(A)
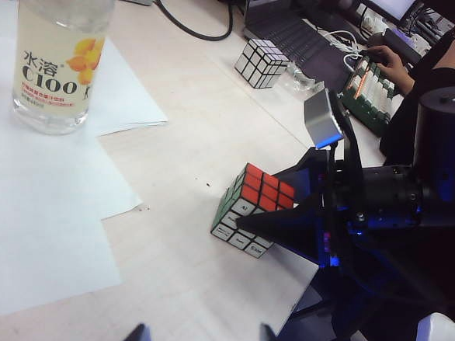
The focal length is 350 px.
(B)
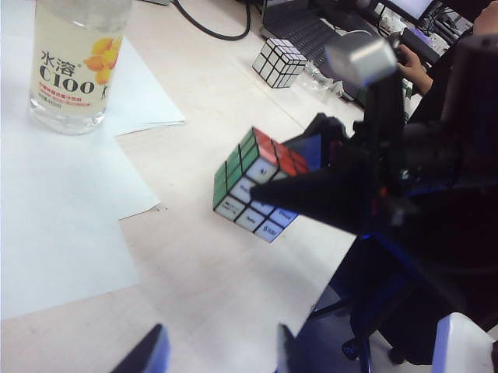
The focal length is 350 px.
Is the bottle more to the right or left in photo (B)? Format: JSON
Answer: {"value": "left"}
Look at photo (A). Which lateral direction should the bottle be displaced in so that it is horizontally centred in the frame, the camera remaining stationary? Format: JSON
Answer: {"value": "right"}
